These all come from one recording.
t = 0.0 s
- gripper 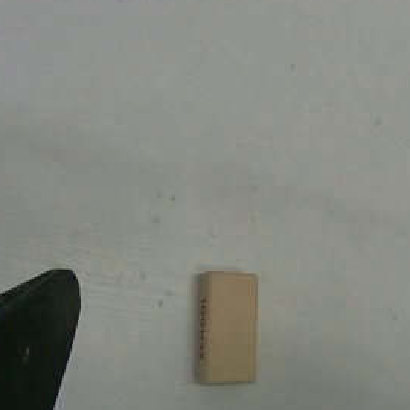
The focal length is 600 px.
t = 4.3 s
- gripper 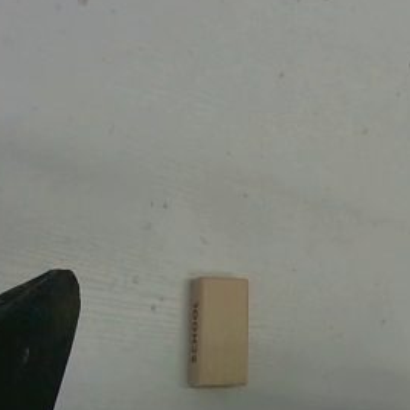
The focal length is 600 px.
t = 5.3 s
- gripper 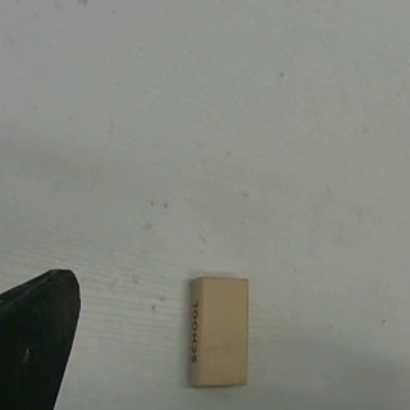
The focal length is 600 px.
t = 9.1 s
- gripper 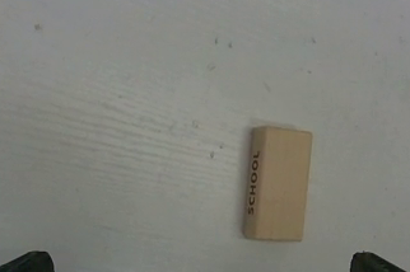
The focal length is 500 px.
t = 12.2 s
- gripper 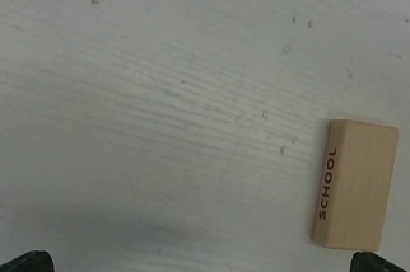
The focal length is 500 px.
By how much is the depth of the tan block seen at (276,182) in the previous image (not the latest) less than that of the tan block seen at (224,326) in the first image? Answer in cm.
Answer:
6.1 centimetres
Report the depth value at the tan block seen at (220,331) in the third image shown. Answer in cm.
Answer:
32.8 centimetres
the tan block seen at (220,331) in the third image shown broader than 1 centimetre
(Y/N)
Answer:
Y
